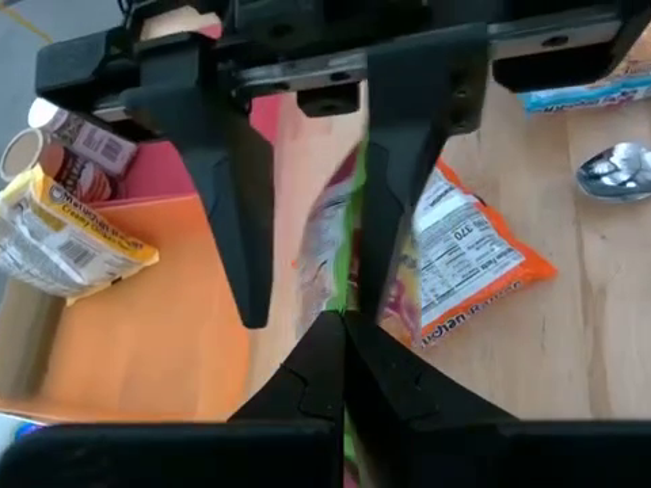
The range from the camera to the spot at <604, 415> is 0.27 metres.
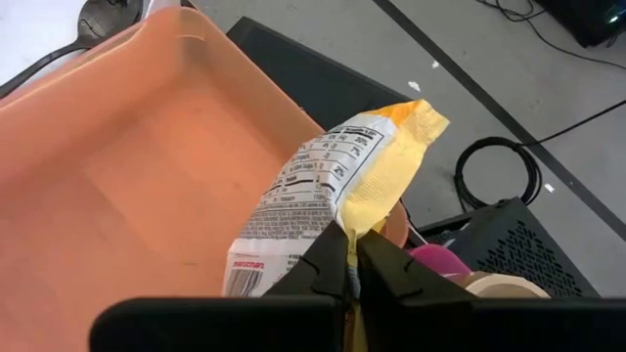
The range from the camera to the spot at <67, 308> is 0.18 metres.
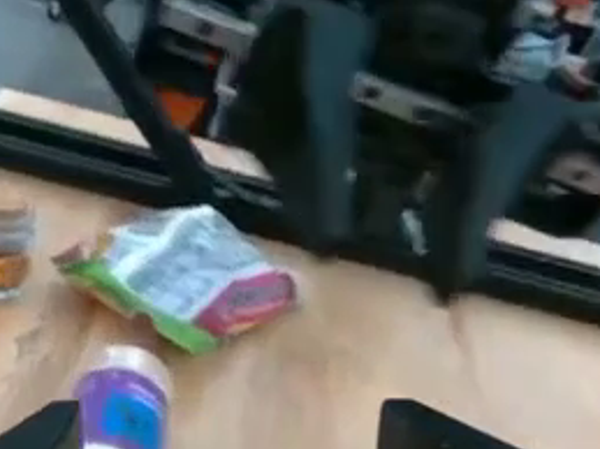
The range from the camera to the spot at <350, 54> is 0.24 metres.
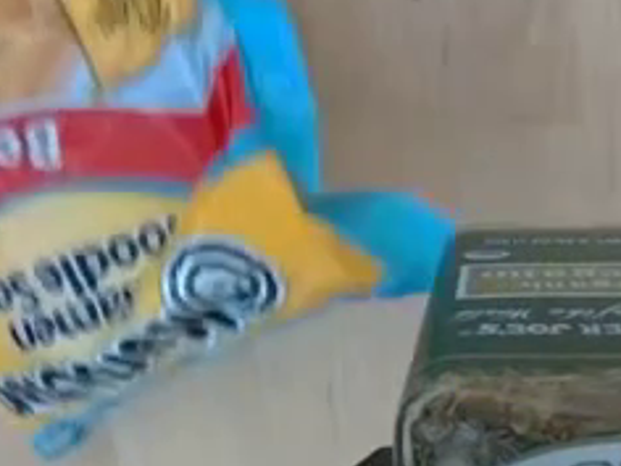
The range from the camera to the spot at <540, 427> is 0.08 metres.
